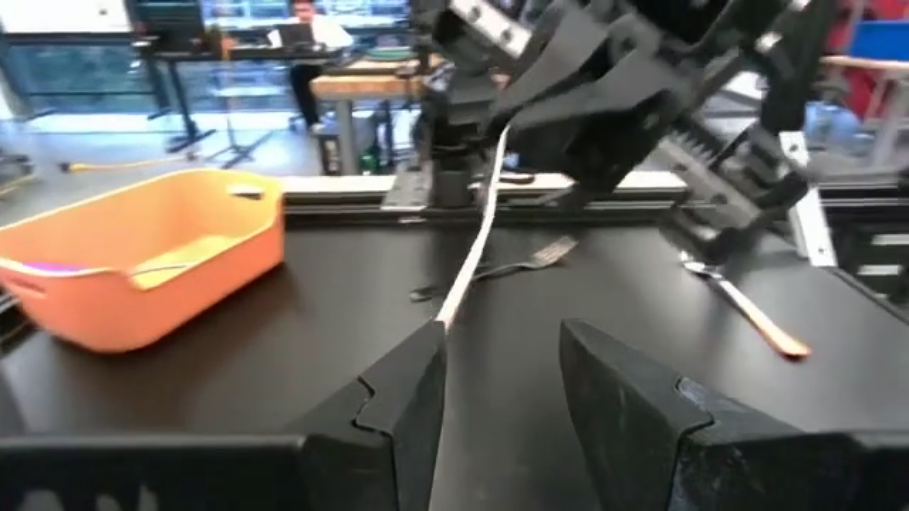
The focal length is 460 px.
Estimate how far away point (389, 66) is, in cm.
182.4
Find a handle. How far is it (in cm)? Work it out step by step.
Location: (787, 345)
Edges: (729, 297), (803, 357)
Size in the image = sqrt((803 - 729)**2 + (357 - 297)**2) = 95 px
Physical size ~ 7.4 cm
Distance = focal length * physical size / size in the image = 460 * 7.4 / 95 = 35.8 cm
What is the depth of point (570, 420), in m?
0.28
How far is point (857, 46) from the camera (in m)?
3.03
